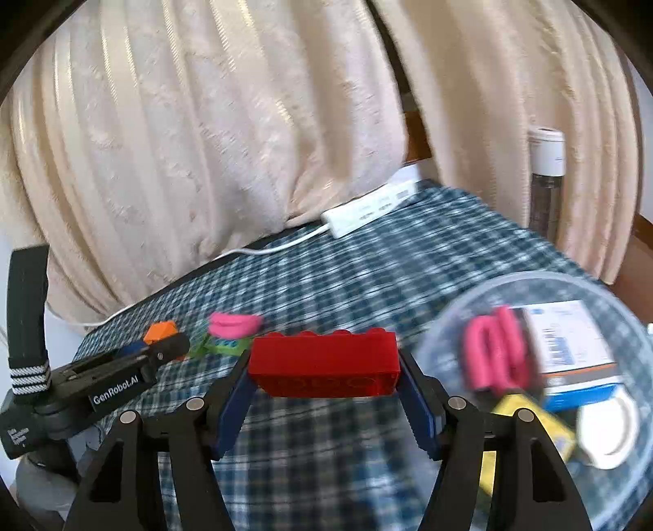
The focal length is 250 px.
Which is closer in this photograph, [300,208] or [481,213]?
[481,213]

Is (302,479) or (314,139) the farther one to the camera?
(314,139)

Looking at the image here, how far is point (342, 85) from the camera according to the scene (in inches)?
10.93

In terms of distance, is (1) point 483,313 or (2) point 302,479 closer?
(2) point 302,479

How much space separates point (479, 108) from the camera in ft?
1.054

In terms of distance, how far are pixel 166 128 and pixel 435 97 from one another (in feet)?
1.781

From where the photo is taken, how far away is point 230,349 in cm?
27.1

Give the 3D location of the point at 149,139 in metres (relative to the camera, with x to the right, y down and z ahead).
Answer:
(-0.362, -0.300, 0.345)

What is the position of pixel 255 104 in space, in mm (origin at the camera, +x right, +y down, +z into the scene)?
(-123, -309, 328)

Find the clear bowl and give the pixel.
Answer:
(449,326)

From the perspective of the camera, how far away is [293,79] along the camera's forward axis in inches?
13.42

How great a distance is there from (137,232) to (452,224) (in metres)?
0.641

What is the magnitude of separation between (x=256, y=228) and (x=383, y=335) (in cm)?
43.6

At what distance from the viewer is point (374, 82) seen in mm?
284

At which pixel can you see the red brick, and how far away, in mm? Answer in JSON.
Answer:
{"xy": [324, 363], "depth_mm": 97}

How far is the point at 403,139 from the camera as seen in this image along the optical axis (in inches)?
14.16

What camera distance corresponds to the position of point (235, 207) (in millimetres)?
429

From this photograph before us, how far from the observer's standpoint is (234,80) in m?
0.282

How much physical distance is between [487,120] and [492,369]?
0.455m
